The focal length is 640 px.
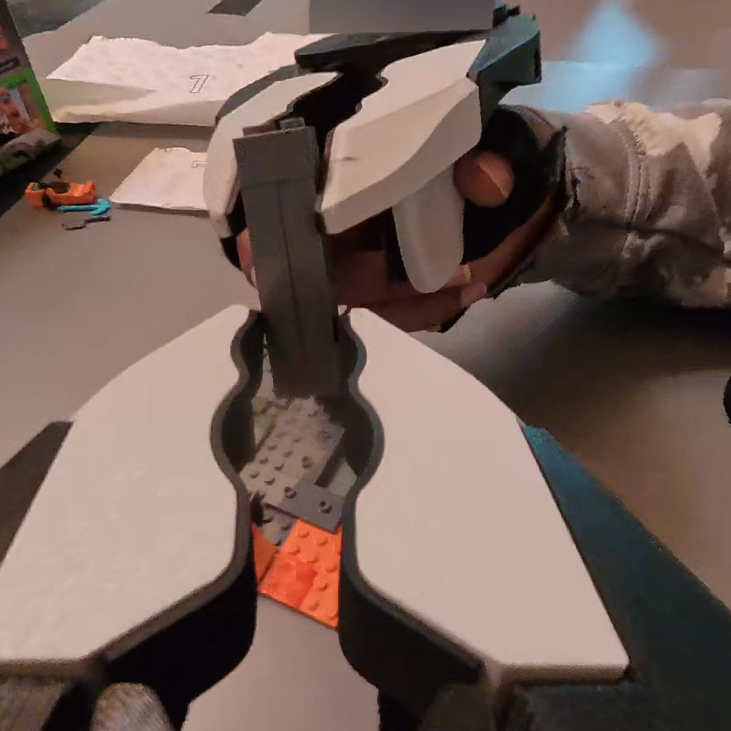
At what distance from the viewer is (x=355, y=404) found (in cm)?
10.0

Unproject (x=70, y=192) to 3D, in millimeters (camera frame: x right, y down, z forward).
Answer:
(-204, -118, 416)

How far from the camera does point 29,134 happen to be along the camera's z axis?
449mm

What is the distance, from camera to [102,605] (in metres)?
0.07

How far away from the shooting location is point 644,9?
682mm

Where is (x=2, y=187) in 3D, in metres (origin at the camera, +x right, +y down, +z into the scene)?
(-0.266, -0.129, 0.439)

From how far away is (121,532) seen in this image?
7.4 cm

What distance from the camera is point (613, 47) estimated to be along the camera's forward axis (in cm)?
60.8

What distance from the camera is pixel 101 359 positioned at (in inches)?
12.69

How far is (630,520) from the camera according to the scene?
3.28 inches

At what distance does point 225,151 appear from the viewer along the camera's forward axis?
15.0cm
